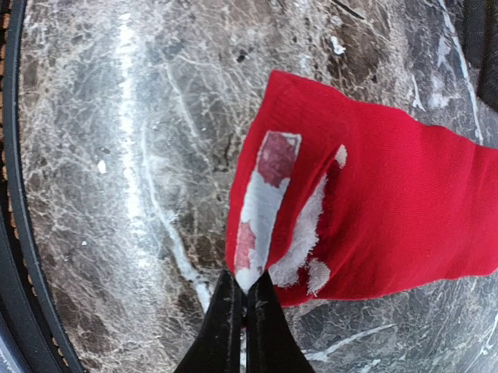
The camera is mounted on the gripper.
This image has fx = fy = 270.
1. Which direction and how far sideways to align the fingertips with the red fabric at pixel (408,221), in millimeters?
73mm to the right, more or less.
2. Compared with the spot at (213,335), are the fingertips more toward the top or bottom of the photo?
The fingertips are closer to the top edge than the spot at (213,335).
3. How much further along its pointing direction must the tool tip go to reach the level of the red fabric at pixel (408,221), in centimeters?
2.7cm.
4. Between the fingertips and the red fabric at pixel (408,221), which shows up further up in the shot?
The red fabric at pixel (408,221) is further up in the shot.
